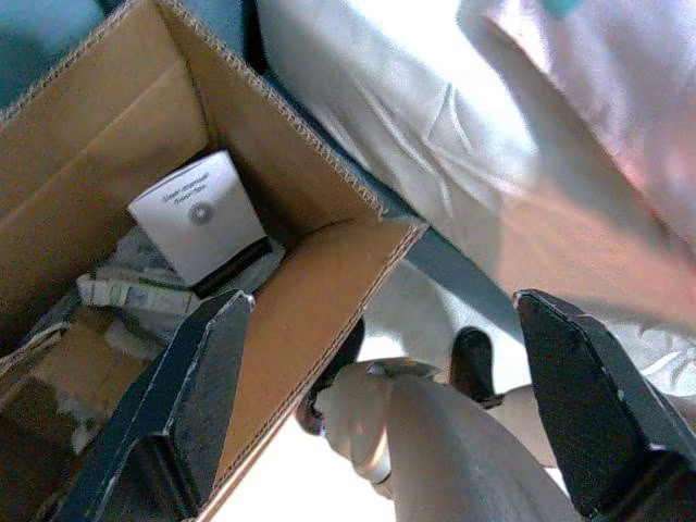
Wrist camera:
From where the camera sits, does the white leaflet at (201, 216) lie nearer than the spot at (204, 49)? No.
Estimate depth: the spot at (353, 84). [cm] 34.8cm.
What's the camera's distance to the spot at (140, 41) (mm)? 289mm.
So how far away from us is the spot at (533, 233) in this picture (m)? 0.344m.
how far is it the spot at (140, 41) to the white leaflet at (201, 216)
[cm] 23.5cm.
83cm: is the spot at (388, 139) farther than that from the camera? No.
